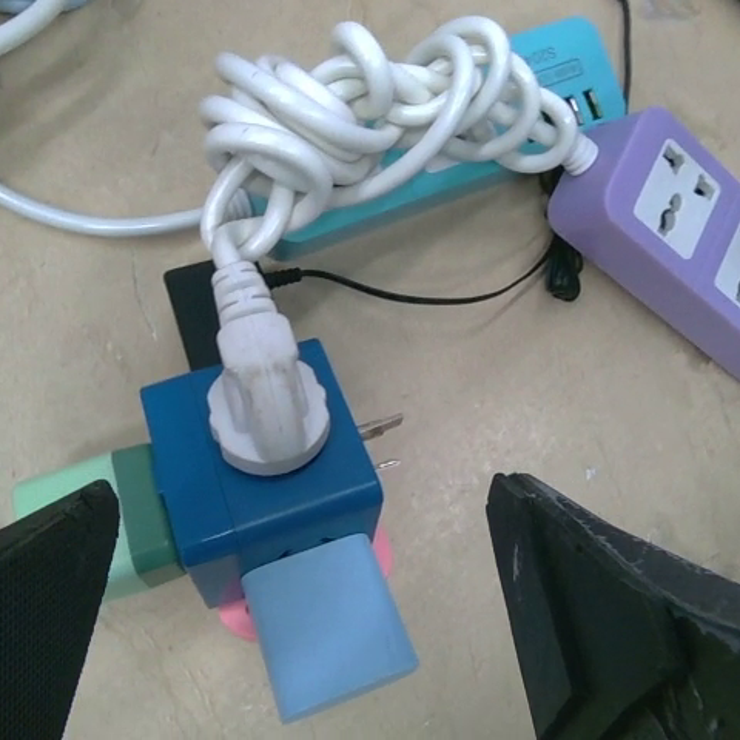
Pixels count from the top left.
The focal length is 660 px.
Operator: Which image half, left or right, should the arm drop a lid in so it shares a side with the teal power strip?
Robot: right
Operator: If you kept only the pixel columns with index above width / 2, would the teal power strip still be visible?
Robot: yes
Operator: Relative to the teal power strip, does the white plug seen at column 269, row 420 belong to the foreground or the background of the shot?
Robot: the foreground
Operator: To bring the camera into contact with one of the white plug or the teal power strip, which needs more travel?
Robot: the teal power strip
